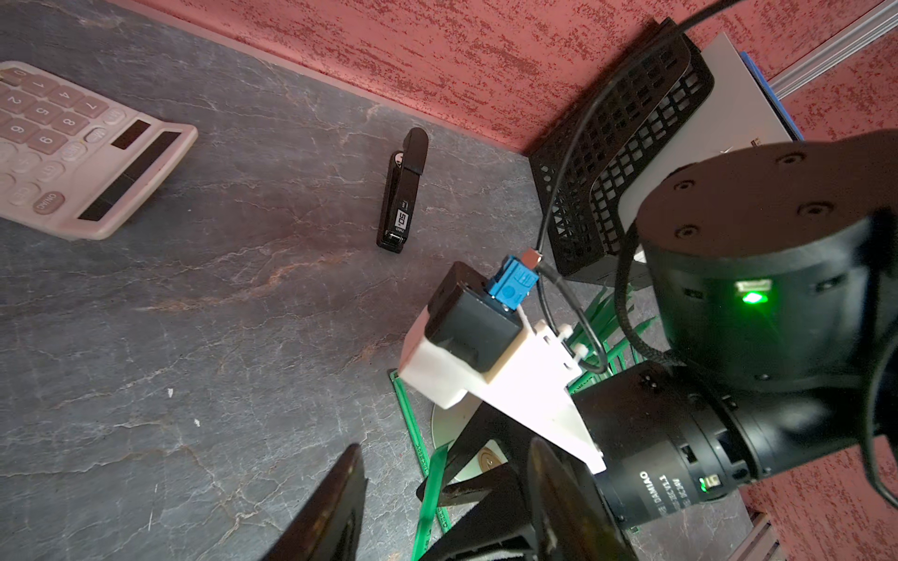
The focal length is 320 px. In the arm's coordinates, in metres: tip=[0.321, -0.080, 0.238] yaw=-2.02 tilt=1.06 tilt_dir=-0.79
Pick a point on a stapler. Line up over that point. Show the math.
Stapler: at (403, 194)
Spot straight below the gripper: (307, 459)
Gap right in the image: about 0.050 m
Gap up in the image: about 0.260 m
Image right, in the arm's axes = (cos(yaw), sin(yaw)) = (cos(-2.02), sin(-2.02)) = (-0.434, -0.901)
Image up, in the arm's axes = (-sin(yaw), cos(yaw)) = (0.901, -0.434)
Move = gap right * image right + gap up * image up = 0.050 * (-0.434, -0.901) + 0.260 * (0.901, -0.434) = (0.213, -0.158) m
New position = tip + move = (0.321, -0.080) + (0.213, -0.158) = (0.534, -0.238) m
Length of the move = sqrt(0.213^2 + (-0.158)^2) = 0.265 m
Lined up to begin with (within 0.02 m)? 0.265 >= 0.02, so no
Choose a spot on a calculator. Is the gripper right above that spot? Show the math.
Calculator: at (73, 155)
Spot straight below the gripper: (307, 459)
Gap right in the image: about -0.210 m
Gap up in the image: about 0.189 m
Image right, in the arm's axes = (cos(yaw), sin(yaw)) = (cos(-2.02), sin(-2.02)) = (-0.434, -0.901)
Image up, in the arm's axes = (-sin(yaw), cos(yaw)) = (0.901, -0.434)
Move = gap right * image right + gap up * image up = -0.210 * (-0.434, -0.901) + 0.189 * (0.901, -0.434) = (0.261, 0.107) m
New position = tip + move = (0.321, -0.080) + (0.261, 0.107) = (0.582, 0.027) m
Length of the move = sqrt(0.261^2 + 0.107^2) = 0.282 m
Lined up (within 0.02 m)? 0.282 >= 0.02, so no
